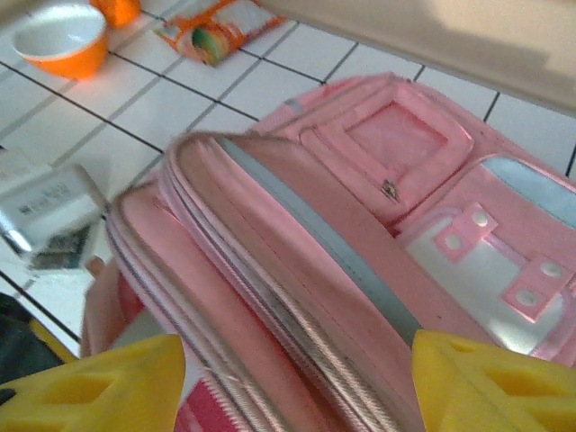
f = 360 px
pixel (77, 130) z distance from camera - 44.1 cm
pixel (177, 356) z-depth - 9.1 cm
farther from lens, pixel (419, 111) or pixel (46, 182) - Pixel (419, 111)
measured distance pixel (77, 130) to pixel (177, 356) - 44.7 cm
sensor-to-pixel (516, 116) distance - 42.5 cm
